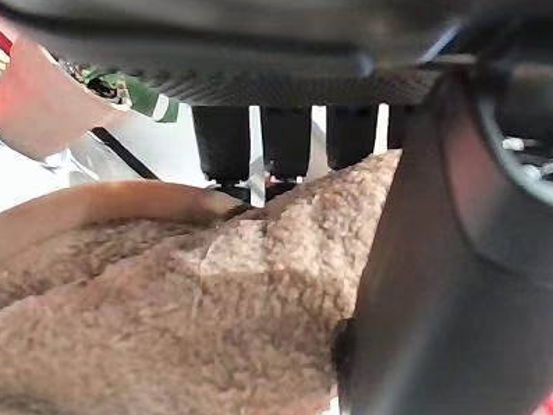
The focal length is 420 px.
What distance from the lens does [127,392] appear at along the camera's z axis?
10.4cm

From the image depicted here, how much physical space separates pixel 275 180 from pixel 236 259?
0.043 meters

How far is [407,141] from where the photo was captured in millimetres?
65

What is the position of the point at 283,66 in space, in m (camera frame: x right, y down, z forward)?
(0.001, -0.021, 0.063)

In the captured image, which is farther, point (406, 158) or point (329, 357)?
point (329, 357)

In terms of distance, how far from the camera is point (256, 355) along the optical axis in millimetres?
96

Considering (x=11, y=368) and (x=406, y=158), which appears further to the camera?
(x=11, y=368)

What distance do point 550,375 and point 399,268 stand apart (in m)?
0.030

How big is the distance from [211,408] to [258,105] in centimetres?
6.9

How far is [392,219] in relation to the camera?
0.069m

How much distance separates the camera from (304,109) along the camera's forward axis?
12.6cm

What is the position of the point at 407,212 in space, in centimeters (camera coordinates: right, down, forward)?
(2.0, 0.1, 6.4)

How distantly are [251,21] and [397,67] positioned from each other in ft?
0.074

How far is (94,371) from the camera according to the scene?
10.7 cm

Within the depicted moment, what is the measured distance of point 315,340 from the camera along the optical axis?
94 millimetres

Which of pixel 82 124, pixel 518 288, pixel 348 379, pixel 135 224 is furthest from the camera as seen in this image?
pixel 82 124

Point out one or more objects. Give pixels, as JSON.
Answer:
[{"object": "cloth", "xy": [137, 350]}]

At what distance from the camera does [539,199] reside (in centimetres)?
4.6
